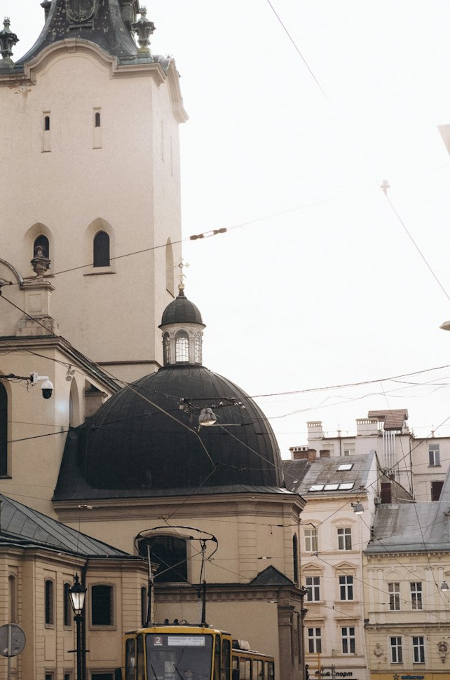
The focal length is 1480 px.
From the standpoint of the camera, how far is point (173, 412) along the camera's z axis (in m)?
58.2

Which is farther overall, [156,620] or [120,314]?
[120,314]

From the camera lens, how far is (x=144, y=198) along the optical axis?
220 feet

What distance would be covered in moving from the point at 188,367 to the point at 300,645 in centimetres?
1215

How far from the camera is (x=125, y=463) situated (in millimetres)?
57391

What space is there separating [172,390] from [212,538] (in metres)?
8.39

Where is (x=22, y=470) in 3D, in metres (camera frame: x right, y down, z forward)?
(-7.76, 5.03, 56.77)

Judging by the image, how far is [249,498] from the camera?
5611 centimetres

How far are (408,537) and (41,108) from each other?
28.4m

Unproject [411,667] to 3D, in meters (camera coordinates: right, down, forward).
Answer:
(8.96, 15.71, 71.95)

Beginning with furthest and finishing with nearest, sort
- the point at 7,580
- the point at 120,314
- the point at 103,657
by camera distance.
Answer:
the point at 120,314 > the point at 103,657 > the point at 7,580

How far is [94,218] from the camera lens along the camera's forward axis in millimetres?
66847

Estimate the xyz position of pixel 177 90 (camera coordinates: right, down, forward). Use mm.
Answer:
(-2314, -12225, 72297)

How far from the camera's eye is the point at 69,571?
48.6 m

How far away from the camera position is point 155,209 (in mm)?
67052

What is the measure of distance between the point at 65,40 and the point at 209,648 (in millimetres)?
46550

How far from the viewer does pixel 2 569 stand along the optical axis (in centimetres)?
4328

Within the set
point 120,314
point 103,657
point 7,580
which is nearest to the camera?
point 7,580

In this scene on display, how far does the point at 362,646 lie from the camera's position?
7361cm

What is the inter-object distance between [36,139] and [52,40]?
5130 millimetres

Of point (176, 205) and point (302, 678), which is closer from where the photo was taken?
point (302, 678)

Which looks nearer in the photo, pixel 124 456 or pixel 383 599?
pixel 124 456

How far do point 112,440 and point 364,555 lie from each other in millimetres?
21782
